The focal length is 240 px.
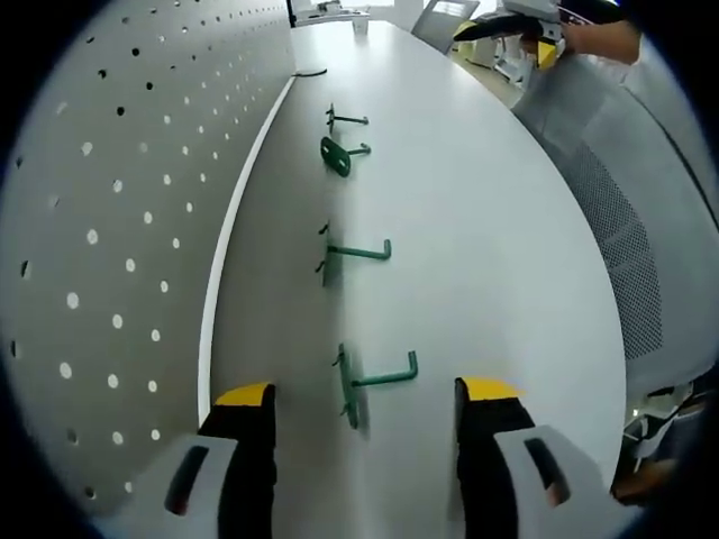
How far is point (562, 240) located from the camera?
159 mm

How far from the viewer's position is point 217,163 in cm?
13.8

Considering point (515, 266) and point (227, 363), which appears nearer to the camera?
point (227, 363)

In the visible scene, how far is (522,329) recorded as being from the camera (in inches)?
5.12

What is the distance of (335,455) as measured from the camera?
0.104 meters

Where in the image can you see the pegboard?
(100, 203)

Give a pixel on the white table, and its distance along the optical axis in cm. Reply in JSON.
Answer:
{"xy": [483, 226], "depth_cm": 16.3}

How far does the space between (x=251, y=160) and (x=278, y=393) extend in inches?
7.99

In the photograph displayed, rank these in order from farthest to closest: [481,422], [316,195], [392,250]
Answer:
[316,195]
[392,250]
[481,422]

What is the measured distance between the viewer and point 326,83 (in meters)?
0.278

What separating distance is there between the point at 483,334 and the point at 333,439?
0.109m

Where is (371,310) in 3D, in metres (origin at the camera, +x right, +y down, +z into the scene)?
(0.005, 0.021, 0.138)

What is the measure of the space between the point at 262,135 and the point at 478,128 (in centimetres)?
25.1

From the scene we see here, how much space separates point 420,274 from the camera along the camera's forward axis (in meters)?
0.147

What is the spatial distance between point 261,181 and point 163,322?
144mm

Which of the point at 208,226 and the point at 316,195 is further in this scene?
the point at 316,195

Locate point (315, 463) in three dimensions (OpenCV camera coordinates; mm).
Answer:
(-27, 106, 101)

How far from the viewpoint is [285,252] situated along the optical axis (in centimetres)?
15.4

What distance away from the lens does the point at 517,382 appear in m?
0.116
